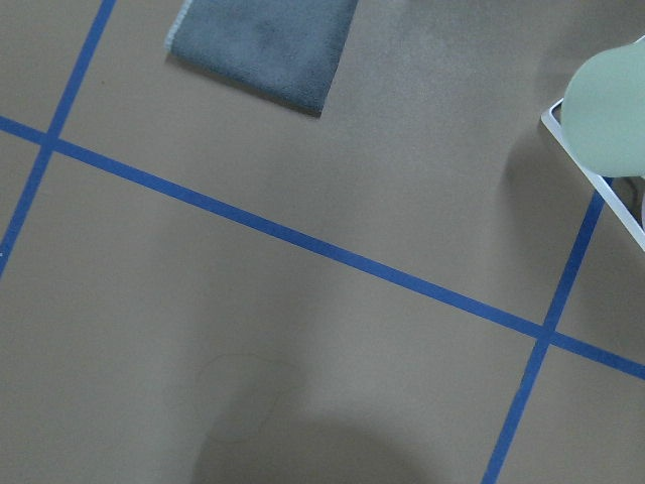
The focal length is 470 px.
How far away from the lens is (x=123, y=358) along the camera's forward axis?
1.134 feet

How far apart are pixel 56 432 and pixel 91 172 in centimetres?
19.5

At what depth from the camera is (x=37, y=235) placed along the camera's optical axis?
349 millimetres

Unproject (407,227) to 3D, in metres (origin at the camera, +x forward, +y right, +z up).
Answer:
(0.344, 0.062, 0.010)

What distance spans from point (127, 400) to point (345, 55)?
11.93 inches

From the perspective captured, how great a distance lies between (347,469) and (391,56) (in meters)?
0.31

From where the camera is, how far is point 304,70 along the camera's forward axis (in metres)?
0.34

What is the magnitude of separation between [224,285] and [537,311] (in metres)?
0.23

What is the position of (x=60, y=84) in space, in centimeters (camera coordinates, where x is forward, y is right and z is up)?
(35.2, -19.9, 11.8)

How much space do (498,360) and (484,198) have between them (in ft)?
0.39

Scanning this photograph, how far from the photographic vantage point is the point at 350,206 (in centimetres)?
34.5

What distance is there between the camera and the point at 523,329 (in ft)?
1.12

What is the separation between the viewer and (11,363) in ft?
1.14

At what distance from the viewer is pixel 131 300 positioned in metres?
0.35

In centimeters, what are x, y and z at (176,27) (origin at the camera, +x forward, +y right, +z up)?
(33.6, -10.6, 15.4)

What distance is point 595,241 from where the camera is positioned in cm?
34.0

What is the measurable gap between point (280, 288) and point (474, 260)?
14.4cm

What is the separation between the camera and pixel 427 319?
342 mm
